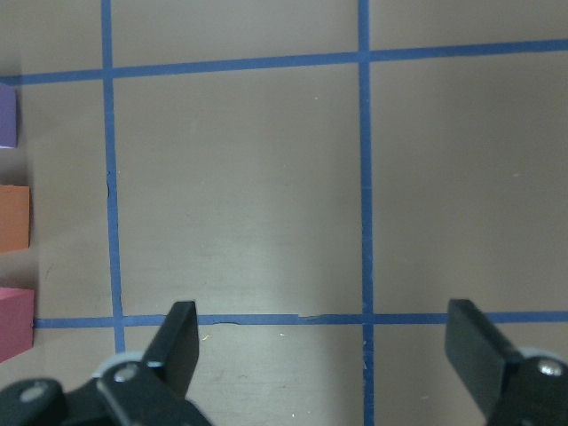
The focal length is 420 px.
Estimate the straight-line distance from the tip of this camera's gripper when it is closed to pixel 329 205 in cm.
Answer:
22.5

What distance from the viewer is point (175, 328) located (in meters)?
0.123

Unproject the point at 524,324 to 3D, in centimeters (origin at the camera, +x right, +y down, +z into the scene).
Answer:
(20.6, 10.0, 36.7)

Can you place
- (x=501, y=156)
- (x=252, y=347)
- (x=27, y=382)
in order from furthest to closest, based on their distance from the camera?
(x=252, y=347)
(x=501, y=156)
(x=27, y=382)

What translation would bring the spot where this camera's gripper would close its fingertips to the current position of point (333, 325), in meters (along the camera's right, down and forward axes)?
(0.027, 0.066, 0.224)

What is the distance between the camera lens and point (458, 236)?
0.369 m

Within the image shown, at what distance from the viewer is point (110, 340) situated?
0.404m

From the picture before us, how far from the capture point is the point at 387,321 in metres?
0.378

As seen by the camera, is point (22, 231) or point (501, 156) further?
point (22, 231)

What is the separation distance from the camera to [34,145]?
403 millimetres

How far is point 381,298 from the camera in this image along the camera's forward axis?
378 mm

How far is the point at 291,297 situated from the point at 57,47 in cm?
32.7

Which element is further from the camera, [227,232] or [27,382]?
[227,232]

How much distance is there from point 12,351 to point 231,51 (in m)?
0.344

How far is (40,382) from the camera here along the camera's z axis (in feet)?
0.318

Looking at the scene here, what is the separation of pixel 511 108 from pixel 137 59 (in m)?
0.342

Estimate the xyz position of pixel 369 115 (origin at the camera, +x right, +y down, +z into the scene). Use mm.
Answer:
(70, -86, 372)

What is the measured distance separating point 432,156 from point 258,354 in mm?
242

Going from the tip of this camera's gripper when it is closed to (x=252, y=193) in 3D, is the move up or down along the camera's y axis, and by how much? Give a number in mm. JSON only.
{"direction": "up", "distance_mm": 56}

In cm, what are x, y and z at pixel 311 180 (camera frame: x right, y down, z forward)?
(1.8, -2.9, 37.9)

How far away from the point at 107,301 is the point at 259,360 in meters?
0.158

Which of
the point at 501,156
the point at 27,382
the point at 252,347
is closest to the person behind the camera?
the point at 27,382

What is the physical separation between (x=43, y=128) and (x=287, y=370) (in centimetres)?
33.0

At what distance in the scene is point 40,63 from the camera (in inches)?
15.68

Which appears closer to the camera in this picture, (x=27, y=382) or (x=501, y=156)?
(x=27, y=382)

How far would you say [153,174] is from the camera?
393mm

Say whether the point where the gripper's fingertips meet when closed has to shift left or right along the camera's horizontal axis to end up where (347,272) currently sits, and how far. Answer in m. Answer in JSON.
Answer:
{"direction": "right", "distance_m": 0.040}
